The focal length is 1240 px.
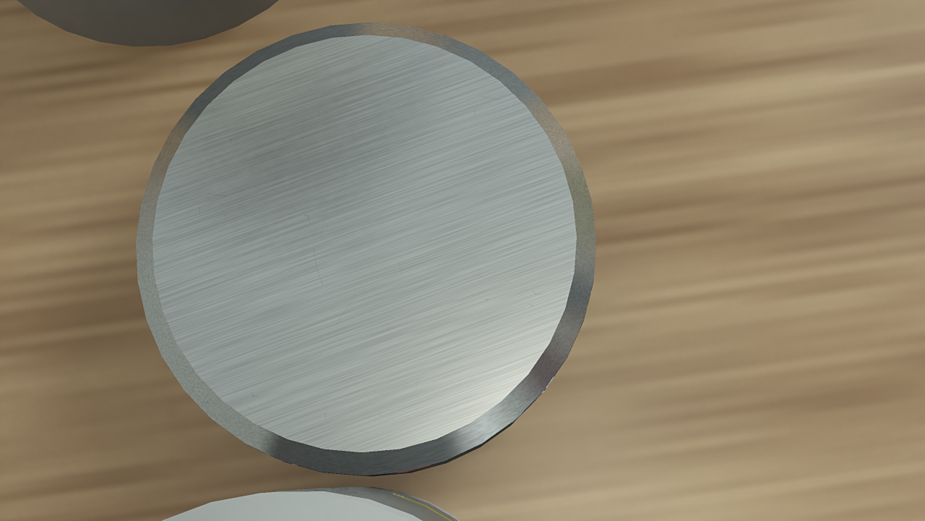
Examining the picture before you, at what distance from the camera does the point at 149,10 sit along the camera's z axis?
0.248 metres

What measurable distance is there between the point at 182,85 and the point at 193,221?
0.172 ft

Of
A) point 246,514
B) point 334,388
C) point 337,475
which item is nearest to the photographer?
point 246,514

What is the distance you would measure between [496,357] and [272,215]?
48 mm

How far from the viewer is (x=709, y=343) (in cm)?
25.6

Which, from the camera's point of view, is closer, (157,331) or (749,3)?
(157,331)

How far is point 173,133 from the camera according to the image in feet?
0.758

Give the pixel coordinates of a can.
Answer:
(366,249)

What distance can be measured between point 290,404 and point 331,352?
0.012 meters

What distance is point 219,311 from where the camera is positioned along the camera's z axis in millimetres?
222

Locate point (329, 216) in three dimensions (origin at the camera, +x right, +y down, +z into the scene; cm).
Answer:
(-2.4, -0.8, 22.5)

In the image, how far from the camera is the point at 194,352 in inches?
8.69

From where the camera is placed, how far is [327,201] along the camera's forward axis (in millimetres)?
226

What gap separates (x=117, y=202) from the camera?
261 mm

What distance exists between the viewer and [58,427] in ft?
0.831

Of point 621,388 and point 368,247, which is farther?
point 621,388

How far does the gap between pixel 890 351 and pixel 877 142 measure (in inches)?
1.75

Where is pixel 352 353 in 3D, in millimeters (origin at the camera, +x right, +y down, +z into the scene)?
(-20, 17, 221)
